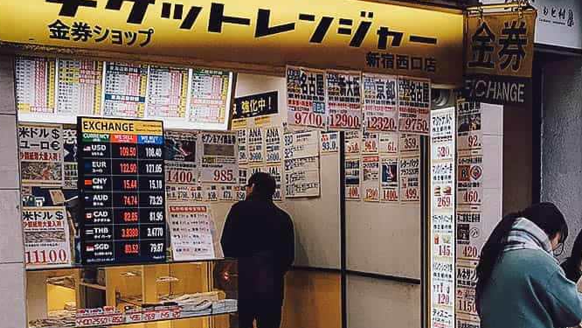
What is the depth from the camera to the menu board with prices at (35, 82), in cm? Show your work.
Edge pixels: (34, 57), (34, 114)
Physical size across the view ~ 38.2 cm
Size in the image = 114 - 57 = 57 px
Focal length ~ 750 px
Distance from the camera = focal length * physical size / size in the image = 750 * 38.2 / 57 = 502.6 cm
